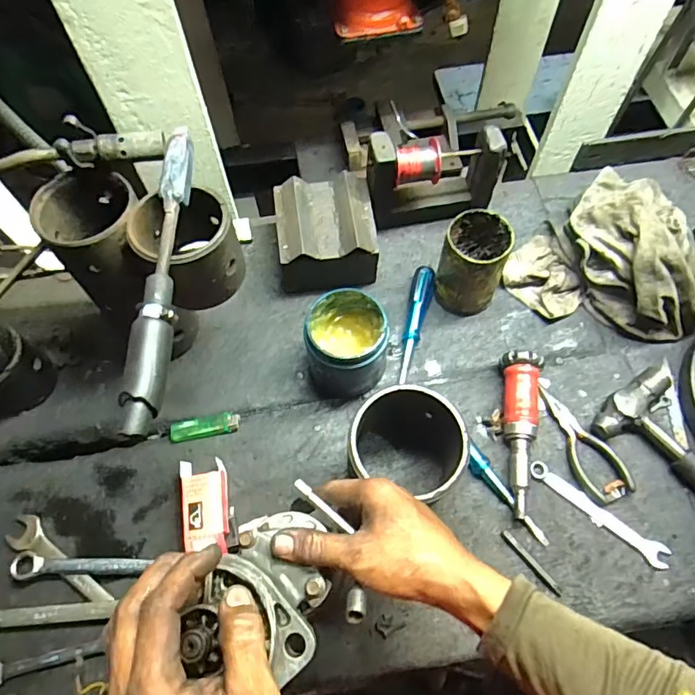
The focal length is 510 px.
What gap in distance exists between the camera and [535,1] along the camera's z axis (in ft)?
3.176

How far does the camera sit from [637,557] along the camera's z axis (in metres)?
0.522

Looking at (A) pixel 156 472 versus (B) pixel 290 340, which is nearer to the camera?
(A) pixel 156 472

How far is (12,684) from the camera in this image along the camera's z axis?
0.488 m

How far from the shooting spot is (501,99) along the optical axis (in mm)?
1130

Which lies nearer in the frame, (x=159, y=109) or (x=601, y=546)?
(x=601, y=546)

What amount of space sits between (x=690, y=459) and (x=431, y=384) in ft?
0.924

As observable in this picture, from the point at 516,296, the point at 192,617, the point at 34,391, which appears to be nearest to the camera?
the point at 192,617

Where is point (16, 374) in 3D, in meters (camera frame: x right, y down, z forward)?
(-0.373, 0.030, 0.574)

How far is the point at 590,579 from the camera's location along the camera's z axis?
514mm

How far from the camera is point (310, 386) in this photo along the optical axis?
615mm

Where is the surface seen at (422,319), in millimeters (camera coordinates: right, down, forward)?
(96, -36, 650)

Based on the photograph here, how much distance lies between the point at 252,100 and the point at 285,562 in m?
1.962

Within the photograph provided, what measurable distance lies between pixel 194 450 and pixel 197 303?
7.95 inches

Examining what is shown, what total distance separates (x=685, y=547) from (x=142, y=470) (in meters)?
0.588

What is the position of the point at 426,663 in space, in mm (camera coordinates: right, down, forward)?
(76, 304, 490)

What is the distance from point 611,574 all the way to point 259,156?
1.947 meters

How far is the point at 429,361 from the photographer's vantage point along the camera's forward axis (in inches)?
24.69

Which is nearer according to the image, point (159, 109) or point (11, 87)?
point (159, 109)

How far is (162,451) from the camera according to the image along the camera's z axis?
59.0cm

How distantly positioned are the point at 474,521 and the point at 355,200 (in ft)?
1.309

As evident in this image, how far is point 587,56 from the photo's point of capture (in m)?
0.729

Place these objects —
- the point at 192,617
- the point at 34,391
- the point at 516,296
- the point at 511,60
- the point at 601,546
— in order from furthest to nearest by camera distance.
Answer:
1. the point at 511,60
2. the point at 516,296
3. the point at 34,391
4. the point at 601,546
5. the point at 192,617
